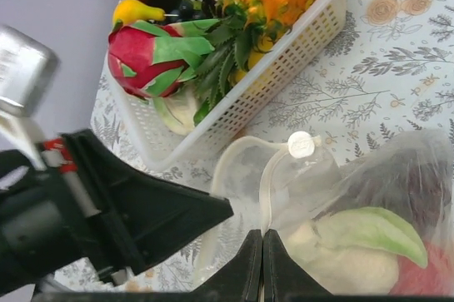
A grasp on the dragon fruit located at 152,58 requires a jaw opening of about 82 mm.
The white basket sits 462 mm from the camera.
